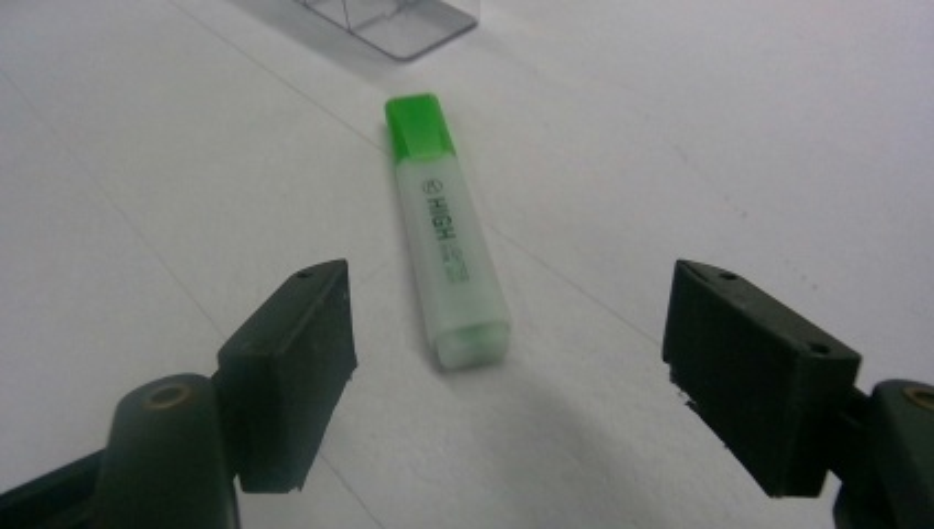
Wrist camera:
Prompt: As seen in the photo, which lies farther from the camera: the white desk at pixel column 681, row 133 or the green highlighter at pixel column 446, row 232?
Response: The white desk.

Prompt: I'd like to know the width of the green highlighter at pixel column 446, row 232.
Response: 2.5 cm.

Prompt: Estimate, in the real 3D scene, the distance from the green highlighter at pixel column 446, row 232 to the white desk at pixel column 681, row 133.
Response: 12.4 cm.

